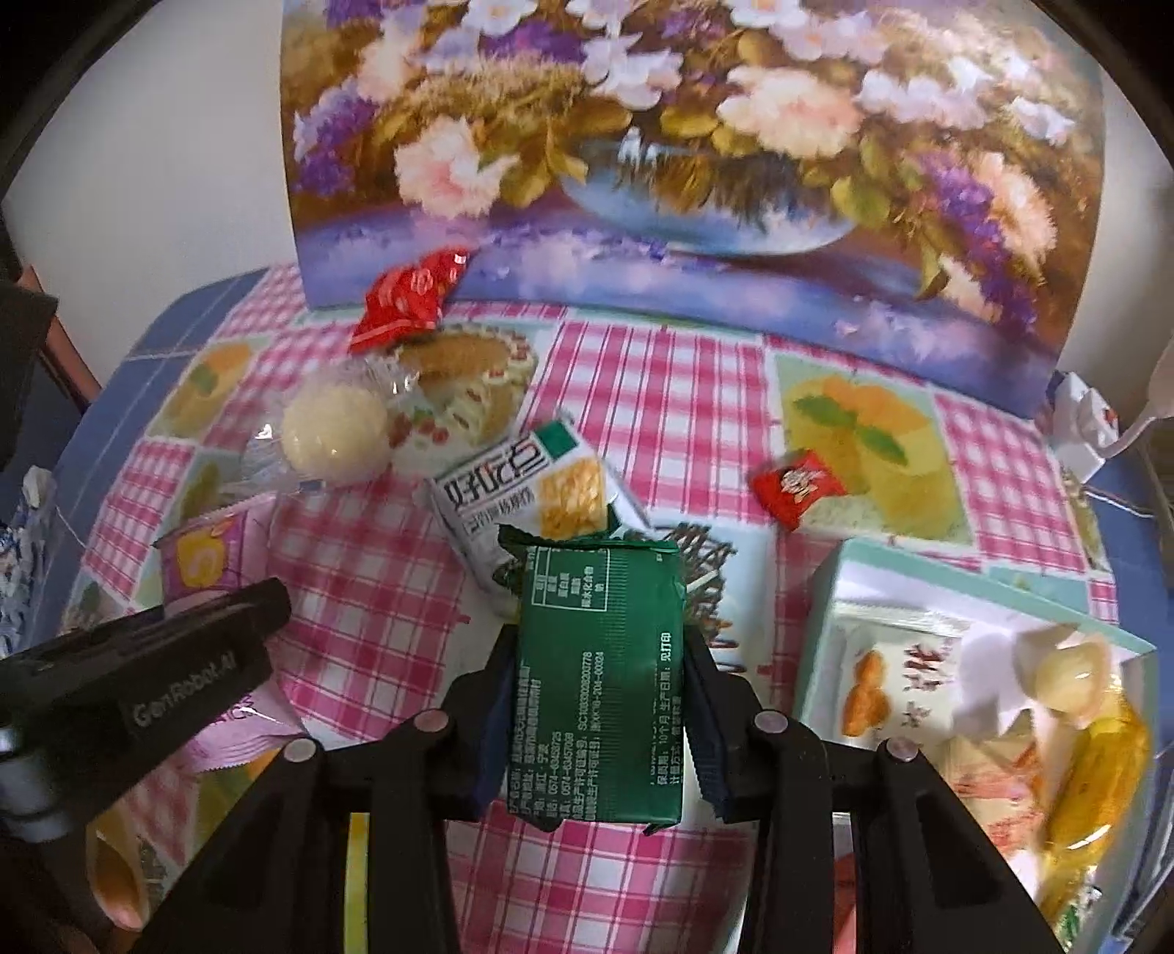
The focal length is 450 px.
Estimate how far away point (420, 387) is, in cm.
23.7
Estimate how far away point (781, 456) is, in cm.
20.6
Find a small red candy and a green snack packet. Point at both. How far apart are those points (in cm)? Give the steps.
Small red candy: pixel (789, 488), depth: about 18.2 cm
Green snack packet: pixel (596, 750), depth: about 9.2 cm
Gap across the image: about 10.6 cm
Depth gap = 18.2 - 9.2 = 9.0 cm
Distance = sqrt(gap across the image^2 + depth gap^2) = sqrt(10.6^2 + 9.0^2) = 13.9 cm
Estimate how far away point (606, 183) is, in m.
0.21
